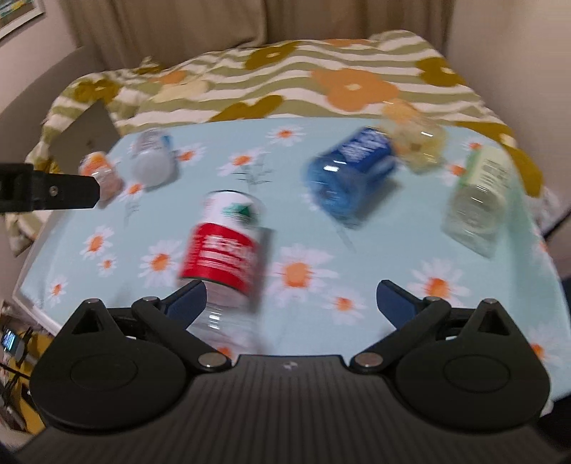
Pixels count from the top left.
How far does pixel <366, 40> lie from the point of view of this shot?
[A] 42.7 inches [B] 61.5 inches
[A]
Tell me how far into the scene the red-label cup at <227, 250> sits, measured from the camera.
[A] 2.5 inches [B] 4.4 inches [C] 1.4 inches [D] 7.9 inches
[D]
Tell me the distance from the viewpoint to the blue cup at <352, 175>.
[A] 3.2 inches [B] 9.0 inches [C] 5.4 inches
[B]
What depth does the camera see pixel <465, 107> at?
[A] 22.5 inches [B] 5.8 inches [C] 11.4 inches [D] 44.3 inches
[A]
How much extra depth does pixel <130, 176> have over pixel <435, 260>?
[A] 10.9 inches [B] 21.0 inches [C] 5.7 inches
[C]
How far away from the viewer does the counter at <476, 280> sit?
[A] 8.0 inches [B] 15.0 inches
[A]
